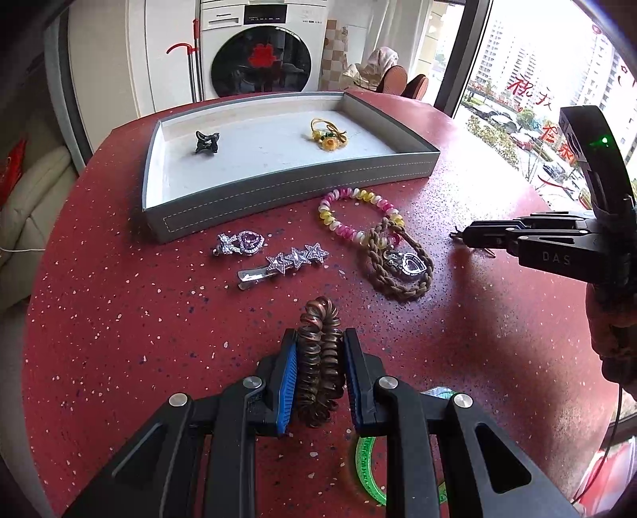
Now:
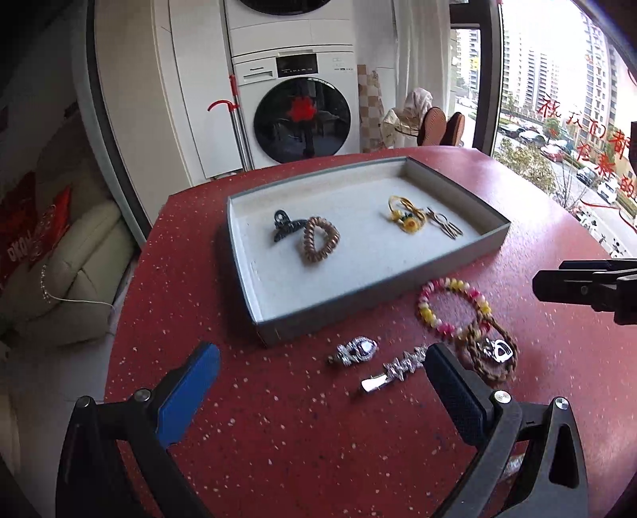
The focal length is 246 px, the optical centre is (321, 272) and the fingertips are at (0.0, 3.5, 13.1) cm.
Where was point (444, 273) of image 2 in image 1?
[353, 183]
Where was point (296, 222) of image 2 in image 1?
[214, 137]
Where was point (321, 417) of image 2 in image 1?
[197, 310]
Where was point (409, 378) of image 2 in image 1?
[295, 275]
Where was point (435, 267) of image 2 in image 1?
[340, 171]
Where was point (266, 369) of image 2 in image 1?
[155, 264]
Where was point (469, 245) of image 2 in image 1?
[381, 157]
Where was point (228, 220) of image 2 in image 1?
[153, 136]
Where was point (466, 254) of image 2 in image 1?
[380, 167]
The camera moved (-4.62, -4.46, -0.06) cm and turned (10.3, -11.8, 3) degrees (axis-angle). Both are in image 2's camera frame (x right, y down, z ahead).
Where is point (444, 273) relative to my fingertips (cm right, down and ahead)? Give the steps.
Same point in image 1: (353, 183)
Lens distortion: too large to triangulate
Depth ~ 21.3 cm
Right of the camera ~ 11.6 cm
Down from the camera ~ 0.0 cm
From the fingertips = (right, down, depth) - fingertips = (11.6, 0.0, 21.3) - (0.0, 3.5, 13.1) = (11.6, -3.5, 8.2) cm
If I closed now, would that point be between the fingertips? no
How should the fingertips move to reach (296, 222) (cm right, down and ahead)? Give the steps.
Same point in image 1: (214, 137)
Lens distortion: too large to triangulate
Depth ~ 27.0 cm
Right of the camera = (x - centre x) * depth / focal length = (296 - 321) * 27.0 / 246 = -2.7 cm
Down from the camera = (y - centre y) * depth / focal length = (222 - 272) * 27.0 / 246 = -5.5 cm
From the fingertips = (right, down, depth) - fingertips = (-2.7, -5.5, 27.0) - (0.0, 3.5, 13.1) = (-2.7, -9.0, 13.9) cm
If I closed now, would that point be between the fingertips? no
